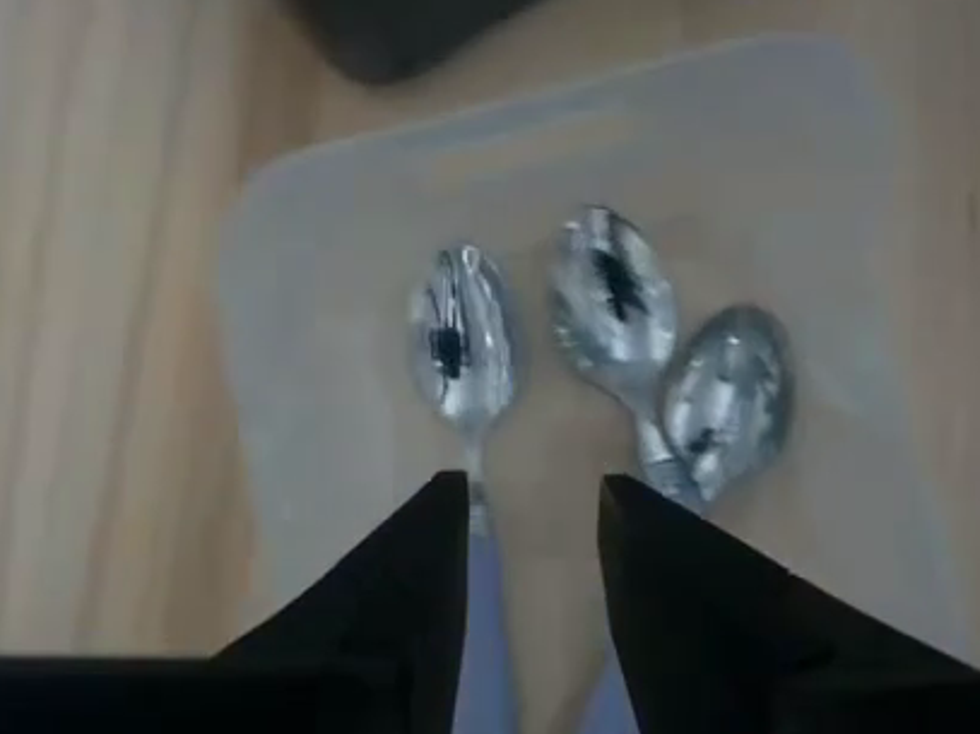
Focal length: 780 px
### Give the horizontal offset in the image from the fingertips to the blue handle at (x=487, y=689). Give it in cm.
left: 0.7

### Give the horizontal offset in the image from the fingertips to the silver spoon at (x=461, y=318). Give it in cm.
left: 1.4

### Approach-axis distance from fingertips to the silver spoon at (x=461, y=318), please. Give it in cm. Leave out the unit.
10.8

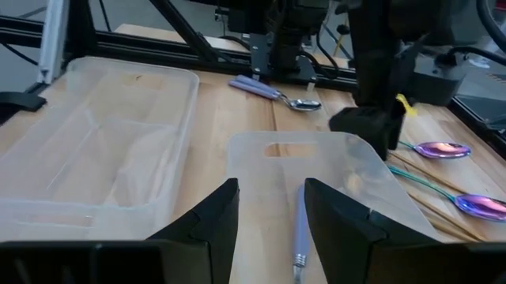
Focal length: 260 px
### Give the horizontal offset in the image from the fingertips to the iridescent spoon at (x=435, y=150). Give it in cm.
right: 27.3

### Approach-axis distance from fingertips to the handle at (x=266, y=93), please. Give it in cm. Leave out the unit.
36.4

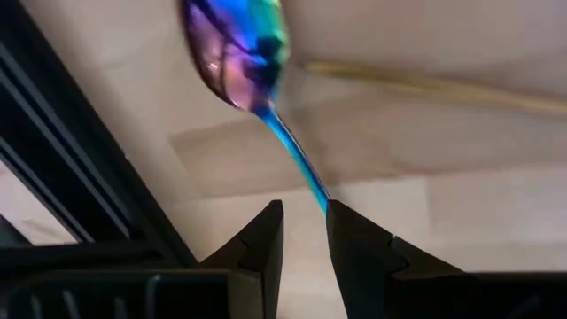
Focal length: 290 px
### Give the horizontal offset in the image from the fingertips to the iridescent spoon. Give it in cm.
left: 2.9

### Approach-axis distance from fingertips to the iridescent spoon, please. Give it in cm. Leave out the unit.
2.5

